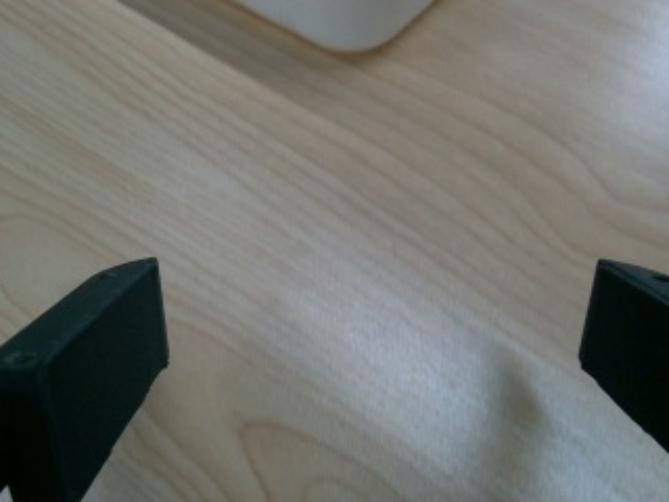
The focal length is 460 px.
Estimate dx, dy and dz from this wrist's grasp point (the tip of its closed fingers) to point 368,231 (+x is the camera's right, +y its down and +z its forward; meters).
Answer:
(0.002, -0.012, 0.021)

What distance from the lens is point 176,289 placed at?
0.124 metres

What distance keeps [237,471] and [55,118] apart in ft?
0.434

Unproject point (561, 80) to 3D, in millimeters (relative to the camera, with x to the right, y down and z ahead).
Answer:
(82, -62, 164)

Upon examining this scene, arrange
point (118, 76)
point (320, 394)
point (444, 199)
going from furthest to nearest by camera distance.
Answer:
point (118, 76)
point (444, 199)
point (320, 394)

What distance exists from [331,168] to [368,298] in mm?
45

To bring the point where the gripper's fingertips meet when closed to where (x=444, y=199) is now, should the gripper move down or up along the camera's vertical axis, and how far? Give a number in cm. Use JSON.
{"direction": "up", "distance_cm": 2.2}

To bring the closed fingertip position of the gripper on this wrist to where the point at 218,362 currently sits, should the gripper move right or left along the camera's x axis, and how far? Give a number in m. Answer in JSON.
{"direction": "left", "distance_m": 0.038}

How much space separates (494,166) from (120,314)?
11.8 centimetres

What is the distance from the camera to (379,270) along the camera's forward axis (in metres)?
0.127

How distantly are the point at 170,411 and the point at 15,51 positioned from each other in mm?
156

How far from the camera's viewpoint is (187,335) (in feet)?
0.386

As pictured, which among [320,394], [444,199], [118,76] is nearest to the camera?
[320,394]

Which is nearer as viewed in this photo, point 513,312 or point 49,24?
point 513,312

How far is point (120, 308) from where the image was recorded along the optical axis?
0.073m

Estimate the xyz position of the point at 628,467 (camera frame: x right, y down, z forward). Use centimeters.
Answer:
(6.8, 5.0, 10.4)

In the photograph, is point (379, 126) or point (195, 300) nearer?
point (195, 300)

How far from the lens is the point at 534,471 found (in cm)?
10.4

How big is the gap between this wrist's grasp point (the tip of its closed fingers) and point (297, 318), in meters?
0.023

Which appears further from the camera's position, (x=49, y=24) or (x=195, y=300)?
(x=49, y=24)

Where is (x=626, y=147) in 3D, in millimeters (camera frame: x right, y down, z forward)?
(96, -34, 149)

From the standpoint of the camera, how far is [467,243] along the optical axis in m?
0.131

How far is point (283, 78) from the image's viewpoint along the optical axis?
164mm

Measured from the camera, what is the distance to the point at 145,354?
80 mm

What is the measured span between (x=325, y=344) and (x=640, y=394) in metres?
0.068

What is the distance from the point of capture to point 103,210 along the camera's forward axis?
5.37 inches
